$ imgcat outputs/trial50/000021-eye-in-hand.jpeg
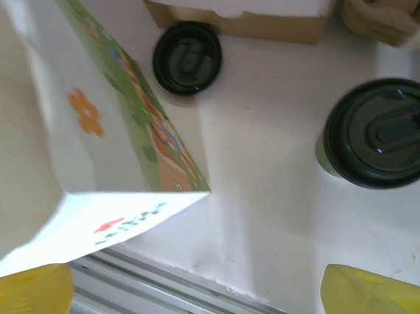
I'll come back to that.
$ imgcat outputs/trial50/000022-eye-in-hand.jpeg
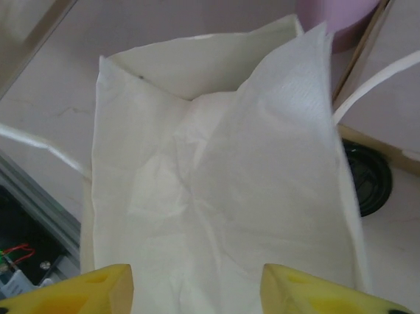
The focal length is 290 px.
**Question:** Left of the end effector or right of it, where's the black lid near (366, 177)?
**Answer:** right

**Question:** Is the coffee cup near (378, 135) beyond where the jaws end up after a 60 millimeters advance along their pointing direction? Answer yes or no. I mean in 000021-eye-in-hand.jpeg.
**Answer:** yes

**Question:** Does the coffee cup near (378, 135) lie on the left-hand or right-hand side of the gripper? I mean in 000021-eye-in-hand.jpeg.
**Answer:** right

